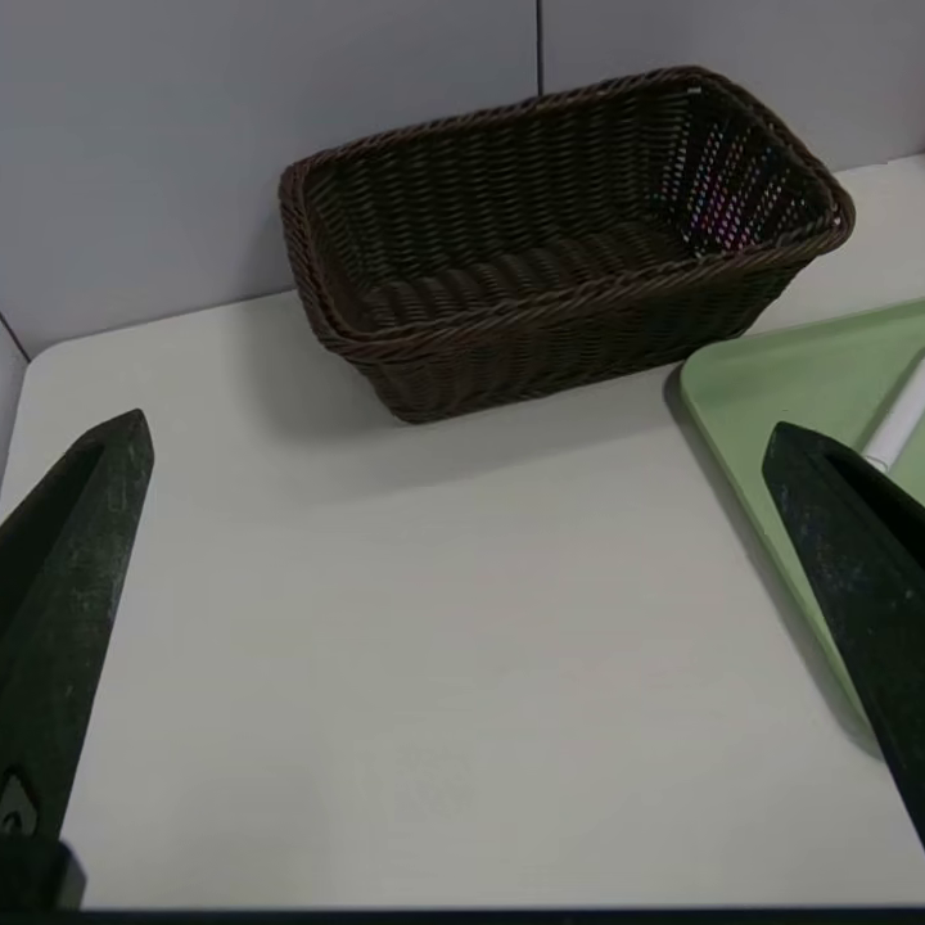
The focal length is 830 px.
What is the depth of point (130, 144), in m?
0.52
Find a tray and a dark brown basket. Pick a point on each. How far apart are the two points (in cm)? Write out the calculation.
Tray: pixel (813, 374), depth ~ 48.8 cm
Dark brown basket: pixel (563, 235), depth ~ 59.4 cm
Gap across the image ~ 16.9 cm
Depth gap = 59.4 - 48.8 = 10.6 cm
Straight-line distance = sqrt(gap across the image**2 + depth gap**2) = sqrt(16.9**2 + 10.6**2) = 19.9 cm
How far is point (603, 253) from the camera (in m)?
0.58
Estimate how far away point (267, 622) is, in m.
0.44
